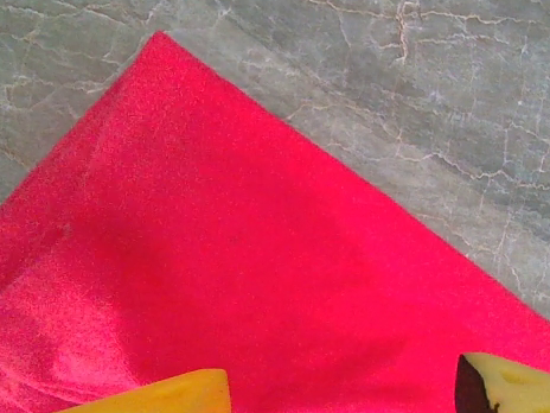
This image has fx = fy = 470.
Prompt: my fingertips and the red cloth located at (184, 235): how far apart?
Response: 3.3 inches

